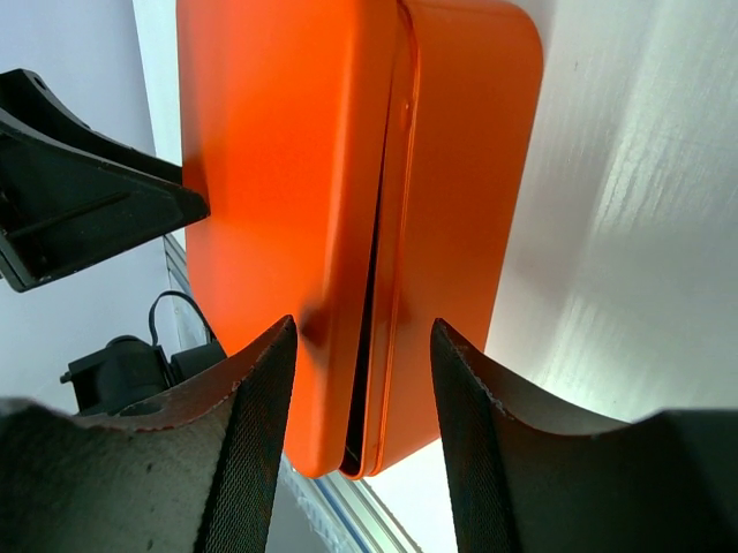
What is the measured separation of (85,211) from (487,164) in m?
0.176

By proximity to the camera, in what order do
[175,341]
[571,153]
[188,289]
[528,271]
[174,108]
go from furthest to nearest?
[175,341] → [188,289] → [174,108] → [528,271] → [571,153]

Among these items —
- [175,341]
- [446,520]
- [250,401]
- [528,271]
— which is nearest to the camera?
[250,401]

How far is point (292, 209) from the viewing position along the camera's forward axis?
142mm

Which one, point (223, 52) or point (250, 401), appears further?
point (223, 52)

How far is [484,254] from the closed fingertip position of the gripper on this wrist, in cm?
5.1

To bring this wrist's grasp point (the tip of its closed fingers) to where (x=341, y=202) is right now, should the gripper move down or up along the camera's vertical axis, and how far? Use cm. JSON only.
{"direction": "up", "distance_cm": 3.7}

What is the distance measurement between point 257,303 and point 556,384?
12.0 centimetres

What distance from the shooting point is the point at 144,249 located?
2.264 ft

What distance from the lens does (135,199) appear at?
208 millimetres

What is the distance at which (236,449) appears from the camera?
8.2 centimetres

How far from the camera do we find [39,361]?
0.669 meters

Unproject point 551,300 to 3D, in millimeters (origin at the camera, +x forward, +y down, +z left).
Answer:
(156, 8, -63)

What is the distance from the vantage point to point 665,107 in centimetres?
11.5

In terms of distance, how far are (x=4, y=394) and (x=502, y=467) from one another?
0.825m

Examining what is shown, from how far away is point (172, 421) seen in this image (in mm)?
68

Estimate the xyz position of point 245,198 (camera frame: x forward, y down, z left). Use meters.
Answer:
(0.180, -0.031, 0.050)

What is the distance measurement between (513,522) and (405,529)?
251 mm

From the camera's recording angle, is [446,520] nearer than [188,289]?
Yes

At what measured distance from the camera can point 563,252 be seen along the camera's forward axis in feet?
0.486

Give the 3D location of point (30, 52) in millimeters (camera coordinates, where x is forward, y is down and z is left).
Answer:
(516, -258, 392)

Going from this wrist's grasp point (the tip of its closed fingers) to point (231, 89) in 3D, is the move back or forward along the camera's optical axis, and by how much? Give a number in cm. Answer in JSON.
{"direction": "forward", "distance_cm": 2.5}

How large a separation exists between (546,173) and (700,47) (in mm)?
50

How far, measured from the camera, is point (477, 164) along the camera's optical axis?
0.447 ft

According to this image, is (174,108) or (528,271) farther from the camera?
(174,108)

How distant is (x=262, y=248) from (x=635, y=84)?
13.0 centimetres

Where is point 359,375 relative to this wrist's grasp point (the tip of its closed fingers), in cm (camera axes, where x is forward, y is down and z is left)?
(0.3, 1.5, 0.1)
